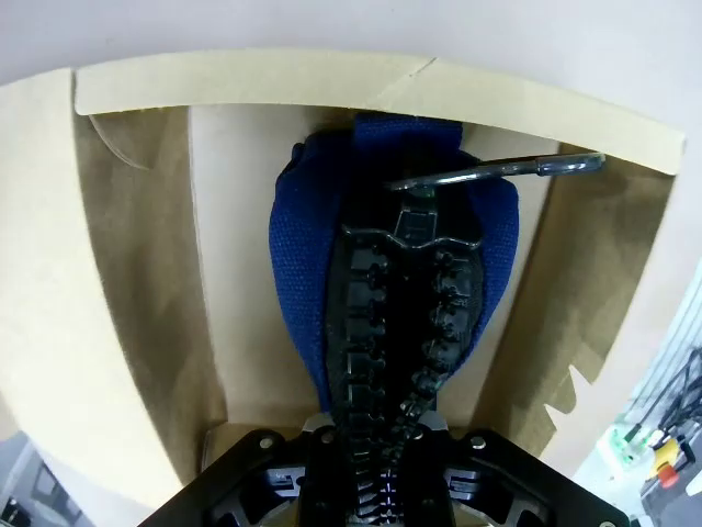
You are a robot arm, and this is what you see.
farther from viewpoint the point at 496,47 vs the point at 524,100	the point at 496,47
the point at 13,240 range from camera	11.2 cm
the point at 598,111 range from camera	8.5 cm
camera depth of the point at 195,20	15.0 cm
